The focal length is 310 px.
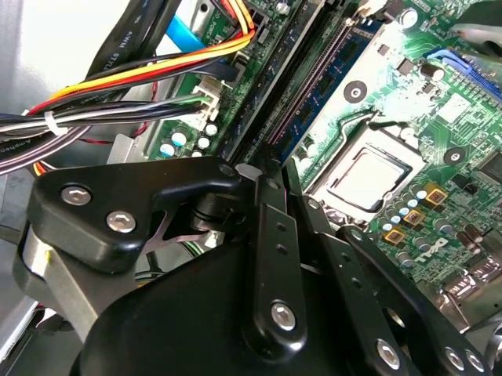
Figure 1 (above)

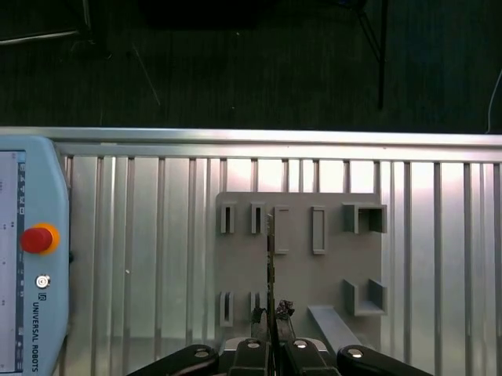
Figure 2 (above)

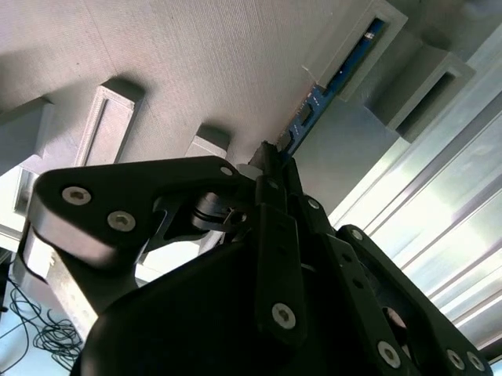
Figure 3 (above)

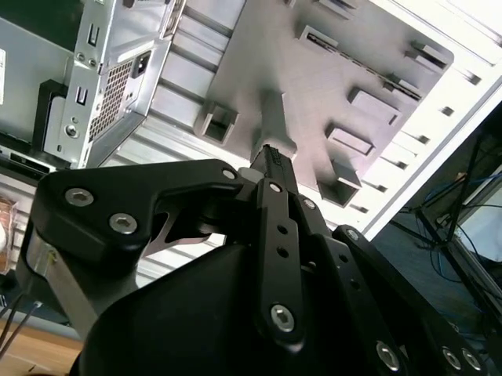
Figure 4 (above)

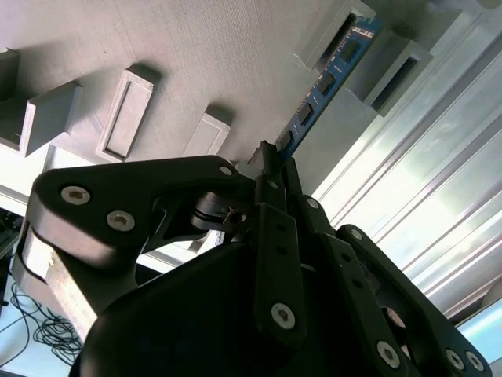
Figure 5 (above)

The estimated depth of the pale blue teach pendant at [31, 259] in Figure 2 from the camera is 0.358 metres.
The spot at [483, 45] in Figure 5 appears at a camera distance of 0.168 metres.
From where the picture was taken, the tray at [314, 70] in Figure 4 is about 0.330 metres away.
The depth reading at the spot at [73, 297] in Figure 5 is 0.068 metres.
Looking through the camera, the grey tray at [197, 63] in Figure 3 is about 0.140 metres away.
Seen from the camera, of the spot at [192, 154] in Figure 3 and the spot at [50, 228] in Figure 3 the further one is the spot at [192, 154] in Figure 3.
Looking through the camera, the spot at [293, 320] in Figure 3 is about 0.066 metres away.
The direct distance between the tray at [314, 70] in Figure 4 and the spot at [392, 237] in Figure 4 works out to 1.370 metres.
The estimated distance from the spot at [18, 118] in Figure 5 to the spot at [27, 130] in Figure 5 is 0.030 metres.
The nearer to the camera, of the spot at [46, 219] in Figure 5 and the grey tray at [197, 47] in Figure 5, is the spot at [46, 219] in Figure 5.
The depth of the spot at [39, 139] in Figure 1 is 0.117 metres.
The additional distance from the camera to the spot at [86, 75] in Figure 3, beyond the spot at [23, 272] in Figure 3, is 0.067 metres.
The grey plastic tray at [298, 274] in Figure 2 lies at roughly 0.387 metres from the camera.
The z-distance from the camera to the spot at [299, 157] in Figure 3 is 0.163 metres.
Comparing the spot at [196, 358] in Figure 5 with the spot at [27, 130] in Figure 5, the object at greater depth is the spot at [27, 130] in Figure 5.
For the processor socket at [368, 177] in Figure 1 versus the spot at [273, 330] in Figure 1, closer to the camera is the spot at [273, 330] in Figure 1.
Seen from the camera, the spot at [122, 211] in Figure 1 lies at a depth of 0.076 metres.
